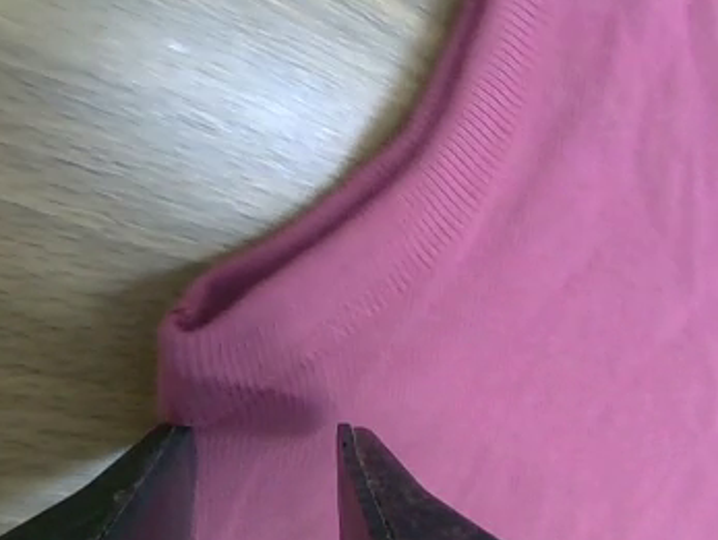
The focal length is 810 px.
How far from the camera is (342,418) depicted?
0.171 meters

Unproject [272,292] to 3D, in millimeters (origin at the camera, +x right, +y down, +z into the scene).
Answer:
(-17, 4, 153)

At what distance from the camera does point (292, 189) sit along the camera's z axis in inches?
5.97

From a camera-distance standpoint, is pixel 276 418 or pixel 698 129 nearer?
pixel 276 418

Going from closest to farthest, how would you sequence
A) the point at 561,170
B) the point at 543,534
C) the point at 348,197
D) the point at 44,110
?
1. the point at 44,110
2. the point at 348,197
3. the point at 561,170
4. the point at 543,534

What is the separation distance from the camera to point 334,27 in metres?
0.148

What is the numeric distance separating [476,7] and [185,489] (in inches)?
4.20

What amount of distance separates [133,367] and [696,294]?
148 millimetres

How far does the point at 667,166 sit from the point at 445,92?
0.068 metres

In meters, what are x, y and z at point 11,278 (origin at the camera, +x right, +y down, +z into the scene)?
(-0.057, 0.001, 0.129)

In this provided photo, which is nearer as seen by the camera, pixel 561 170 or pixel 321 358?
pixel 321 358

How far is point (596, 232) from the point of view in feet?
0.634

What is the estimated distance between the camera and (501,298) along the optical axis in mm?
183

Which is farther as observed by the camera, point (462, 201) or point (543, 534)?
point (543, 534)

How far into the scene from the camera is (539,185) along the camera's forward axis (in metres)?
0.180

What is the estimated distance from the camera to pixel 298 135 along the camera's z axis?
0.149m

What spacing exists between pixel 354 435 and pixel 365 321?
3.6 centimetres

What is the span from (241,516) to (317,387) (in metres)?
0.032

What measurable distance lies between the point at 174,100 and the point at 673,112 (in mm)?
119

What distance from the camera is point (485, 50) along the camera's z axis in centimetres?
16.5

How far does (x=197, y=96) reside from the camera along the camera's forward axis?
13.8 centimetres

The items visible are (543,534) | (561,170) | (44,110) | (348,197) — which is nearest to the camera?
(44,110)

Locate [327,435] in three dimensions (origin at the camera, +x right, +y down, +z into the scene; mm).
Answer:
(-7, 35, 170)
